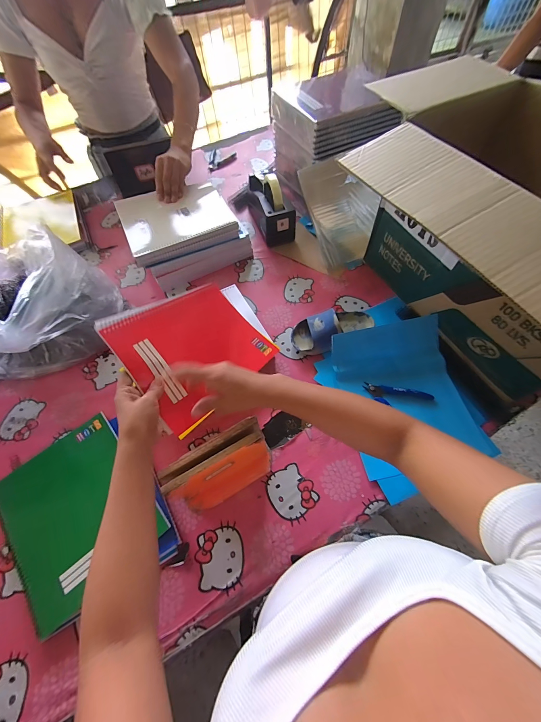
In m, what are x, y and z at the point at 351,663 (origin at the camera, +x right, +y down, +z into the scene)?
(0.055, 0.206, 0.193)

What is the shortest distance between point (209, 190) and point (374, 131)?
420 mm

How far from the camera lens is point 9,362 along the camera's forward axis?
581 millimetres

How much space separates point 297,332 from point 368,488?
32.6 centimetres

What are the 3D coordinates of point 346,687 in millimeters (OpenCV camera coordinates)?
(49, 211, 184)

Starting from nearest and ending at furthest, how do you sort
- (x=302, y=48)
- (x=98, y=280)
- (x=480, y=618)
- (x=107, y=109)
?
(x=480, y=618) < (x=98, y=280) < (x=107, y=109) < (x=302, y=48)

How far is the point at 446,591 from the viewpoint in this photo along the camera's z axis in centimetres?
19.0

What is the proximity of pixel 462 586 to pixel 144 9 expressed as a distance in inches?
49.99

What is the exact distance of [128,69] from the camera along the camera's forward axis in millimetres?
829

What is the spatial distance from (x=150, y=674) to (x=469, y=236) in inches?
21.80

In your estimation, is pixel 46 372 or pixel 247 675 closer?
pixel 247 675

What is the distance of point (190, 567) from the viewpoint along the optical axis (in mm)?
428

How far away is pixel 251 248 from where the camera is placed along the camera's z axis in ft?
2.38

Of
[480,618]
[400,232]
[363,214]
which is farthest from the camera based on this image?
[363,214]

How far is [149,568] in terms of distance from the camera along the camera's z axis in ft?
1.06

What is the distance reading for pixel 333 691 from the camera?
0.605 ft

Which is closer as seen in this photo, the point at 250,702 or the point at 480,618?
the point at 480,618

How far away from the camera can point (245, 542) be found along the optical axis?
1.445 ft

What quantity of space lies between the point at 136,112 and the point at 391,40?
1.29 meters

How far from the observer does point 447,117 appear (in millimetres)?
601

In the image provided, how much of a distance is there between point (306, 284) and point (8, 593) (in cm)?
76.3

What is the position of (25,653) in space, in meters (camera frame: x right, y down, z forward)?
(-0.337, 0.403, 0.390)

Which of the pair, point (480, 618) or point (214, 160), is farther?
point (214, 160)
